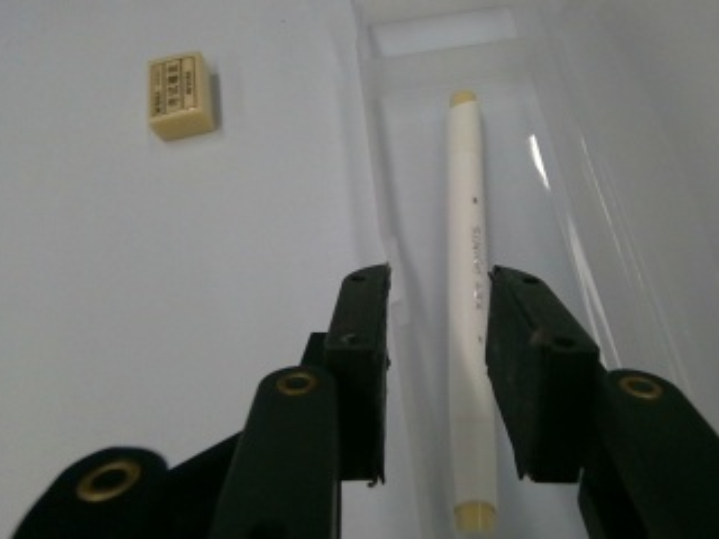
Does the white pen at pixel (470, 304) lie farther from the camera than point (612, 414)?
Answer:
yes
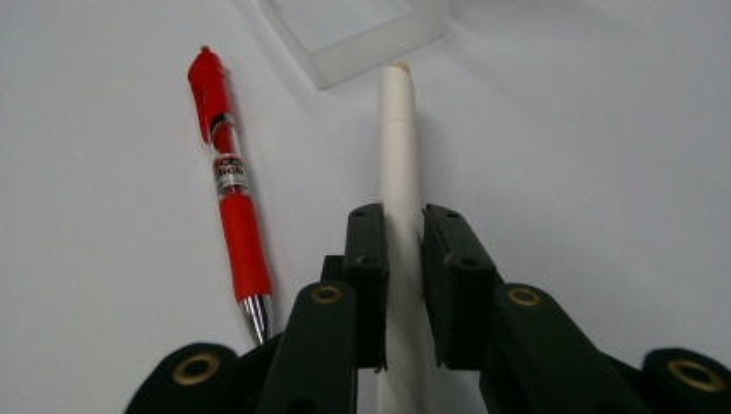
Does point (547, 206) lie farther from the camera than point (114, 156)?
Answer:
no
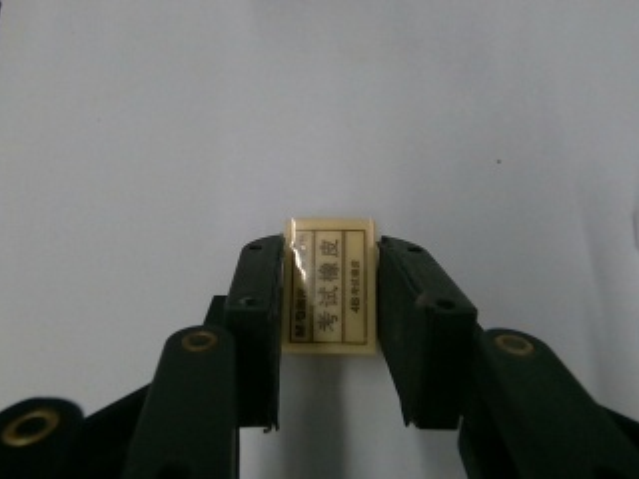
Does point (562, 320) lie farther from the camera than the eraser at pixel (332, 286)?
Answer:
yes
